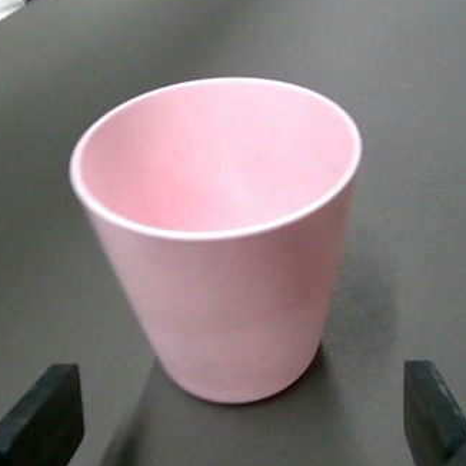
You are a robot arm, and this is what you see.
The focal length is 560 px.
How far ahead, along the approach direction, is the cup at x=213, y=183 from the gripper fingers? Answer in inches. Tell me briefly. 1.4 inches from the fingertips.
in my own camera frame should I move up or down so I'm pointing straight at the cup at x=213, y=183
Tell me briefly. Up from the camera's view.
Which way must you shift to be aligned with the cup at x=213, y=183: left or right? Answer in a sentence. Pretty sure it's left.
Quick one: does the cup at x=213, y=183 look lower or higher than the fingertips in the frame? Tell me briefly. In the frame, the cup at x=213, y=183 appears higher than the fingertips.
